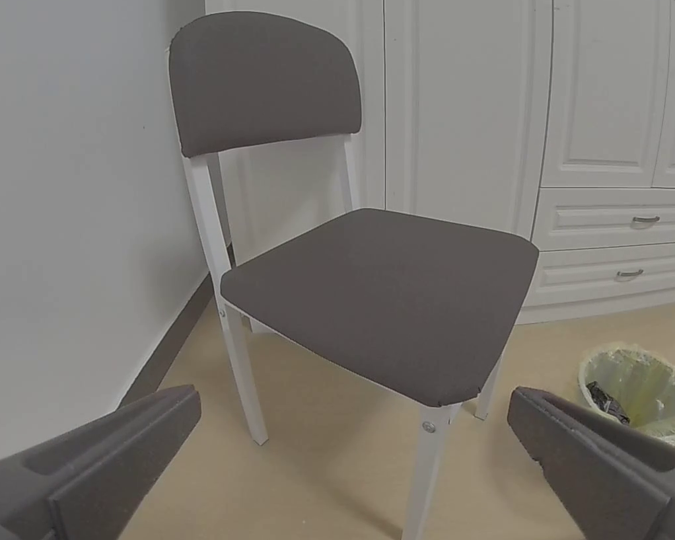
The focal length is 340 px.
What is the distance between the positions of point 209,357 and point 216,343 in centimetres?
6.2

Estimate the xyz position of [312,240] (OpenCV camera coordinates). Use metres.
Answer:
(-0.042, -0.048, 0.564)

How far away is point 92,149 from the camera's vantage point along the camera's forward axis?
0.583 m

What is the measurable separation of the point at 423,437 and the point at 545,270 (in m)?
0.767

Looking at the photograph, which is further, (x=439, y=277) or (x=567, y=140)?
(x=567, y=140)

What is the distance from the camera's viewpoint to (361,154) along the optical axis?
75.2cm

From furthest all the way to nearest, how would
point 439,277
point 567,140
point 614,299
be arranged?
point 614,299, point 567,140, point 439,277

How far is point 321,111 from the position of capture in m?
0.548

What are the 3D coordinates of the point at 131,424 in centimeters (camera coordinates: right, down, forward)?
(-4.8, 3.7, 7.1)

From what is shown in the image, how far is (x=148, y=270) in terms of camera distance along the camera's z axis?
0.822 meters

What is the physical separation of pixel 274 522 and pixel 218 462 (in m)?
0.183

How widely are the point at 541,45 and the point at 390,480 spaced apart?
98.9 cm

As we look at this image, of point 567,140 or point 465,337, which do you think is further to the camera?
point 567,140

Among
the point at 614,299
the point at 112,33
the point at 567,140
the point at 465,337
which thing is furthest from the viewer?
the point at 614,299

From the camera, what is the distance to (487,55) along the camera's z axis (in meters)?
0.622

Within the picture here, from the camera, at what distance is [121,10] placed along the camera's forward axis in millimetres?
573

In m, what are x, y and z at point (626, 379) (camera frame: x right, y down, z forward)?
(0.552, 0.230, 0.526)

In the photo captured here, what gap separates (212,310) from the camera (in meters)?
1.147

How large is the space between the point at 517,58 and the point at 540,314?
74.3 cm

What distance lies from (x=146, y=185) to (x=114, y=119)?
0.196 metres

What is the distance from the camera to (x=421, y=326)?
1.162 ft

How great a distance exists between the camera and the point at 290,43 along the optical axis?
1.550ft
